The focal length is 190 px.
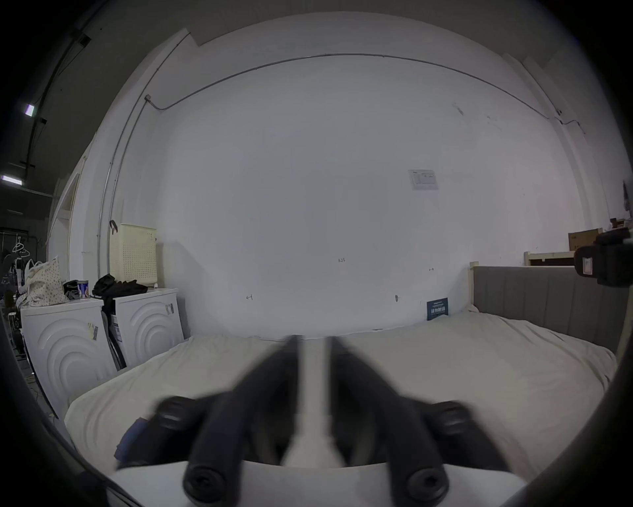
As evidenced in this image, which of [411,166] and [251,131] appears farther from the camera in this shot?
[251,131]

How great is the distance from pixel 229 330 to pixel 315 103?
194.4 centimetres

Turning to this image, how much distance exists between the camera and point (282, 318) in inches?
47.01

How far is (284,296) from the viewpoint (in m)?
1.202

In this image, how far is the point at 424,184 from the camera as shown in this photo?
3.778 ft

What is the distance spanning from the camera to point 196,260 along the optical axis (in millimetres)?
1283

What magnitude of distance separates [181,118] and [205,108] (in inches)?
14.57

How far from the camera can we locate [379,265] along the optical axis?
1.159 metres

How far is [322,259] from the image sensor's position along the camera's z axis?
1.193 m

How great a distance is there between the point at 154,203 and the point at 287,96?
1637mm

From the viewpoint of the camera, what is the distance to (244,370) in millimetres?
680

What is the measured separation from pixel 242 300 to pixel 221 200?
76.7 centimetres

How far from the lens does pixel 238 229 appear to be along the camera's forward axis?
125.7 cm

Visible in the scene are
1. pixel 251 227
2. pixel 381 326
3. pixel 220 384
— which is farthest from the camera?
pixel 251 227

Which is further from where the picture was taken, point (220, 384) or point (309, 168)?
point (309, 168)

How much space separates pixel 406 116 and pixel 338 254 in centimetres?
131.9

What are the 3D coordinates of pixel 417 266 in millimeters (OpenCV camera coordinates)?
(670, 82, 1134)

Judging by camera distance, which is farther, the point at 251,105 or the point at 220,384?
the point at 251,105

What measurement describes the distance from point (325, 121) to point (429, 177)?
2.954ft

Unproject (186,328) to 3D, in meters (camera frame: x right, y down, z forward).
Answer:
(-1.103, 0.629, 1.268)

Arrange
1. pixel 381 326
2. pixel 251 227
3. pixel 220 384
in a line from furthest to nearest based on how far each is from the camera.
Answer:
pixel 251 227
pixel 381 326
pixel 220 384

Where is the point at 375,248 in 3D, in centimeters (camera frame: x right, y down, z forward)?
(37.6, -4.1, 116.7)

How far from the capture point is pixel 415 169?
116.1 cm
